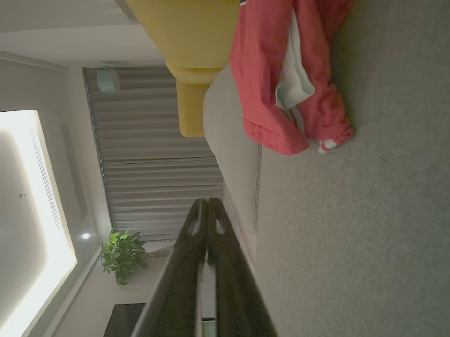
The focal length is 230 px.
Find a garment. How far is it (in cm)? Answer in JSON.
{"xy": [275, 70], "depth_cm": 16.8}
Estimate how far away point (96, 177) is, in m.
3.84
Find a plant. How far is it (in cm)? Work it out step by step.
Position in the image: (123, 255)
Opposite edges: (101, 259), (143, 256)
Apparent size = √((143 - 101)² + (259 - 256)²) = 42 px
True size ≈ 60.9 cm
Depth = focal length · true size / apparent size = 230 · 60.9 / 42 = 333.5 cm
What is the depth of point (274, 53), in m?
0.16
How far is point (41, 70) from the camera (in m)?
2.79
